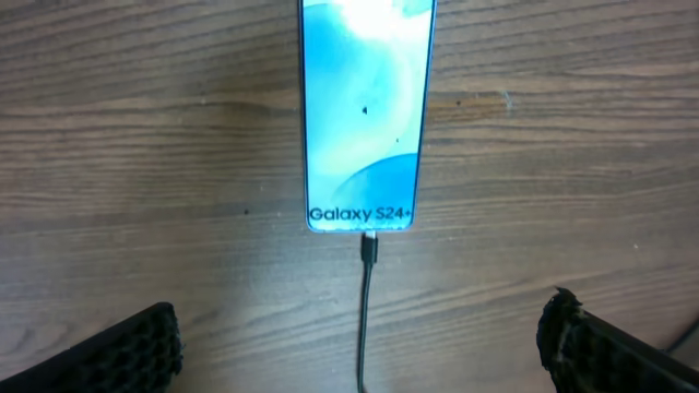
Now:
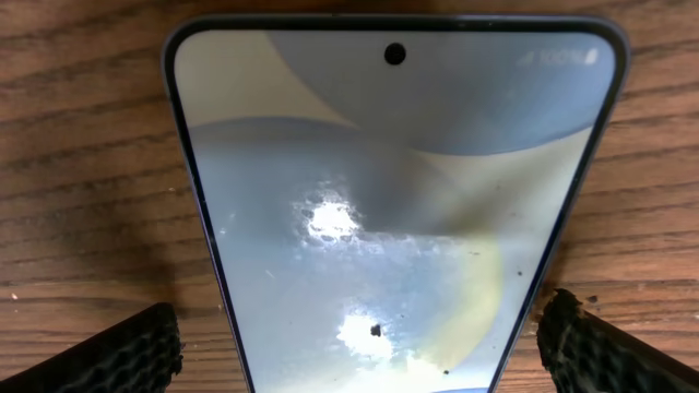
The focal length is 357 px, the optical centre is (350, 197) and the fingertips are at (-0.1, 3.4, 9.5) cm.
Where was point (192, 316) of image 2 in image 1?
[282, 115]
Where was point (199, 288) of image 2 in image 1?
[289, 96]
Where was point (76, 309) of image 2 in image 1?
[230, 109]
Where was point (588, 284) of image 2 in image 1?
[454, 94]
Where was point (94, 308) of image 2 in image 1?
[237, 109]
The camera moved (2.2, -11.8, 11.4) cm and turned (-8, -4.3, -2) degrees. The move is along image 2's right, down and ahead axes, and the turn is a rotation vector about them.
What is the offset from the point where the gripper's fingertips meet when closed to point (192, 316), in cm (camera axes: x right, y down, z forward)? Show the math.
In image 1: (282, 115)
Lens distortion: small
Without the rotation = (282, 115) rotated by (8, 4.3, 2) degrees = (311, 60)
Shift in y = 60 - 316 = -256 px
Pixels from centre = 60 - 197 = -137 px
Depth = (focal length * move down - pixels from centre * move ahead) / shift = (357 * (-11.8) - (-137) * 11.4) / (-256) = (-4212.6 - (-1561.8)) / (-256) = -2650.8 / (-256) = 10.4 cm
Right of the camera = (x - centre x) * depth / focal length = (192 - 350) * 10.4 / 357 = -4.6 cm
Down from the camera = (y - centre y) * depth / focal length = (316 - 197) * 10.4 / 357 = 3.5 cm
Offset = (right, down, depth) - fingertips = (-4.6, 3.5, 10.4) - (-0.1, 3.4, 9.5) = (-4.5, 0.1, 0.9) cm
Is that point where the fingertips would close? maybe
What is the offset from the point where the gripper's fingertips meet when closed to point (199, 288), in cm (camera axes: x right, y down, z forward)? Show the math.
In image 1: (289, 96)
Lens distortion: small
Without the rotation = (289, 96) rotated by (8, 4.3, 2) degrees = (318, 39)
Shift in y = 39 - 288 = -249 px
Pixels from centre = 39 - 197 = -158 px
Depth = (focal length * move down - pixels from centre * move ahead) / shift = (357 * (-11.8) - (-158) * 11.4) / (-249) = (-4212.6 - (-1801.2)) / (-249) = -2411.4 / (-249) = 9.7 cm
Right of the camera = (x - centre x) * depth / focal length = (199 - 350) * 9.7 / 357 = -4.1 cm
Down from the camera = (y - centre y) * depth / focal length = (288 - 197) * 9.7 / 357 = 2.5 cm
Offset = (right, down, depth) - fingertips = (-4.1, 2.5, 9.7) - (-0.1, 3.4, 9.5) = (-4.0, -0.9, 0.2) cm
Is that point where the fingertips would close? maybe
